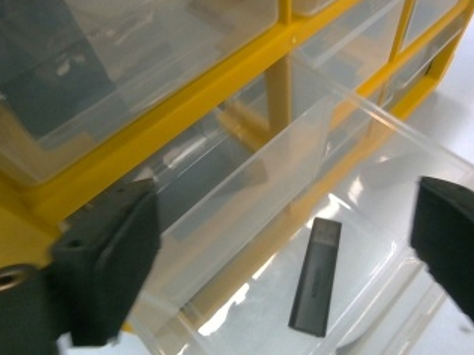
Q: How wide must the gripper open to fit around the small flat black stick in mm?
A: around 17 millimetres
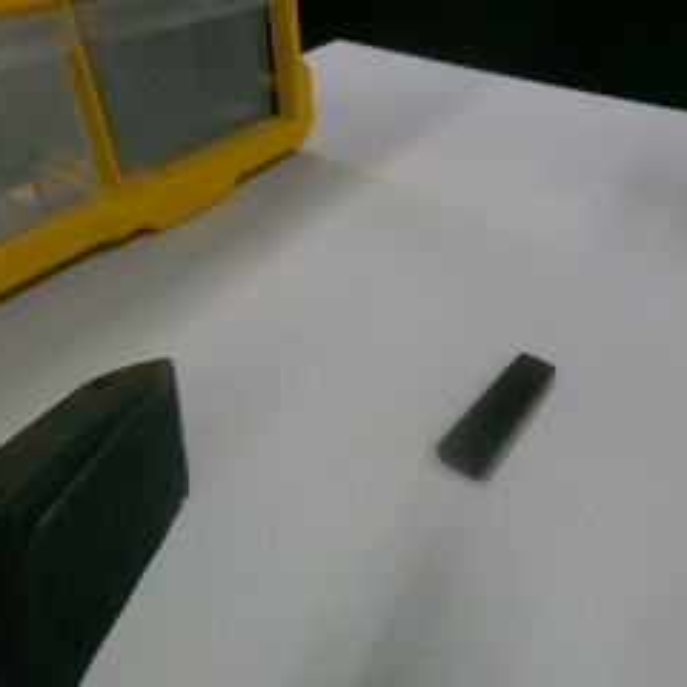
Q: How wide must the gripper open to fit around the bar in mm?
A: around 16 millimetres
